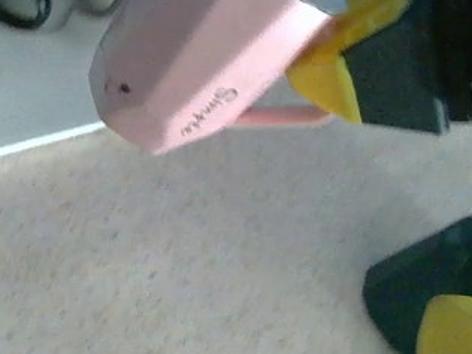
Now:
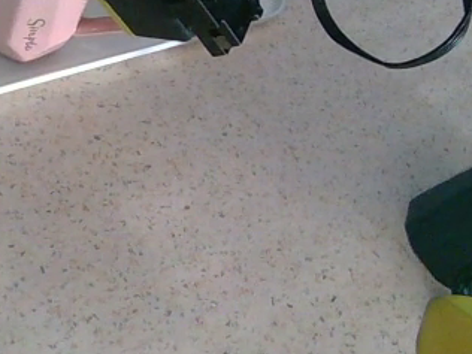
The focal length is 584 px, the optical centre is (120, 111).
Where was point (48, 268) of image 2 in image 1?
[14, 335]
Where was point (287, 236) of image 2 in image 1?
[248, 305]
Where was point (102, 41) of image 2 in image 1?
[75, 110]
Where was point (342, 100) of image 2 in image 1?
[303, 171]
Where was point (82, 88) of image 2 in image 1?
[54, 157]
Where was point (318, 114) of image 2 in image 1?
[280, 184]
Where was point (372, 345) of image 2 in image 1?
out of view
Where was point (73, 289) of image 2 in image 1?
out of view
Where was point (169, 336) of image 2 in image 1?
out of view
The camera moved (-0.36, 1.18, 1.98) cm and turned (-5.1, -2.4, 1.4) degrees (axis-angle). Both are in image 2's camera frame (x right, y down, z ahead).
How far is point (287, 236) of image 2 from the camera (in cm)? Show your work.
Same point in image 1: (248, 305)
Lens distortion: small
With the camera's turn undone = (248, 305) rotated by (5.1, 2.4, -1.4) degrees = (274, 247)
Disparity in x = 274 - 287 = -13 px
Pixels from centre = 274 - 120 = 154 px
Depth = (focal length × move right - pixels from centre × move ahead) / disparity = (584 × (-0.36) - 154 × 1.98) / (-13) = (-210.24 - 304.92) / (-13) = -515.16 / (-13) = 39.6 cm
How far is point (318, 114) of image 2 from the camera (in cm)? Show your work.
Same point in image 1: (280, 184)
Lens distortion: small
With the camera's turn undone = (280, 184) rotated by (5.1, 2.4, -1.4) degrees = (307, 128)
Disparity in y = 128 - 114 = 14 px
Pixels from centre = 128 - 111 = 17 px
Depth = (focal length × move down - pixels from centre × move ahead) / disparity = (584 × 1.18 - 17 × 1.98) / 14 = (689.12 - 33.66) / 14 = 655.46 / 14 = 46.8 cm
